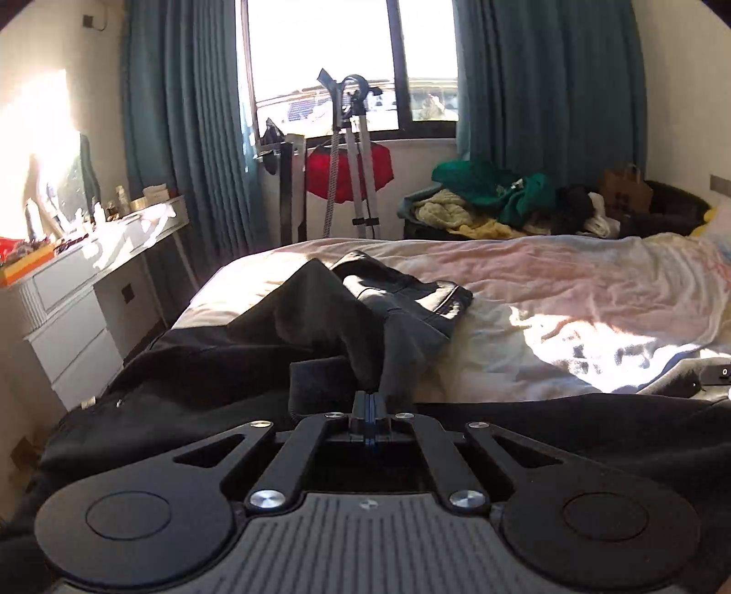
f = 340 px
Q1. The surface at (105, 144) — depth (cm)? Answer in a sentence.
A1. The camera is separated from the surface at (105, 144) by 126.6 cm.

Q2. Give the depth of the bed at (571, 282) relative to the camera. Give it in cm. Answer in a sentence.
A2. In camera coordinates, the bed at (571, 282) has a depth of 55.8 cm.

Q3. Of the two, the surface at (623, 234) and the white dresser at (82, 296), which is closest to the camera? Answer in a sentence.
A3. Of the surface at (623, 234) and the white dresser at (82, 296), the shallower in depth is the white dresser at (82, 296).

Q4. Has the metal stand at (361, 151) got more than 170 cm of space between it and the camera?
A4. No.

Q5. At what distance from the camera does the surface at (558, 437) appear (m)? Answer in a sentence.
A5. The range from the camera to the surface at (558, 437) is 0.242 m.

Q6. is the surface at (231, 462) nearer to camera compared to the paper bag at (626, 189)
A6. Yes.

